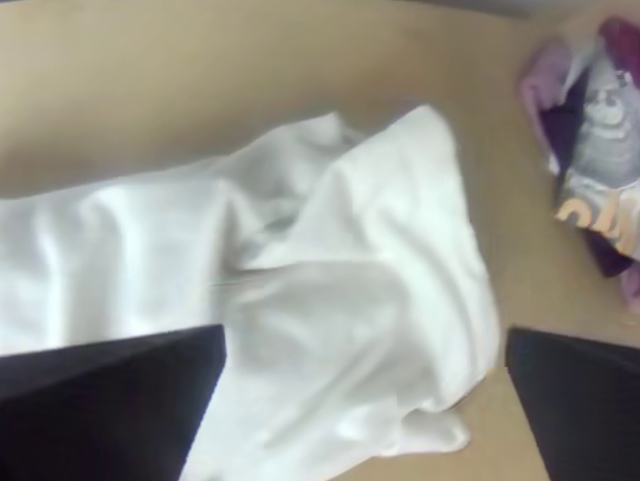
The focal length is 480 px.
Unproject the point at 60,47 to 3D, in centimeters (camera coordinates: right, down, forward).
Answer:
(-16.3, -11.5, 24.8)

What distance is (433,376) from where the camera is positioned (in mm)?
271

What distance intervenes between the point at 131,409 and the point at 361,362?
0.598ft

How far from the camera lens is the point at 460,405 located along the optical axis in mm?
327

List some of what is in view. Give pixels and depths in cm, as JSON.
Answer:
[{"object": "cloth", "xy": [328, 291], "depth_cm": 24.3}]

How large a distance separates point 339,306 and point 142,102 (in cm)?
16.8

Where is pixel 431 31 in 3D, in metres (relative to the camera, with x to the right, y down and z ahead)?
(0.103, -0.198, 0.414)

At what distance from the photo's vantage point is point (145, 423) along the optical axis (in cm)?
7.6

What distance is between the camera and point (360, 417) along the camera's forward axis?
0.231 metres

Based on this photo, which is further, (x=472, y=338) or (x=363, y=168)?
(x=472, y=338)

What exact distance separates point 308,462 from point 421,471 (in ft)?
0.370

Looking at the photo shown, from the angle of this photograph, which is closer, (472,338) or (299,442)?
(299,442)

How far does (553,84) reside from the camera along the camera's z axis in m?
0.451

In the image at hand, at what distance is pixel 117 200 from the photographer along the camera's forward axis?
0.720ft

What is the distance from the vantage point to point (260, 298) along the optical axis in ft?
0.747

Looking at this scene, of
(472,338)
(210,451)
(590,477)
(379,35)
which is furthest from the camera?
(379,35)

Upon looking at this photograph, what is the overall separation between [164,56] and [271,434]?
0.233m

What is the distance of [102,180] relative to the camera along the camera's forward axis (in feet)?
0.812
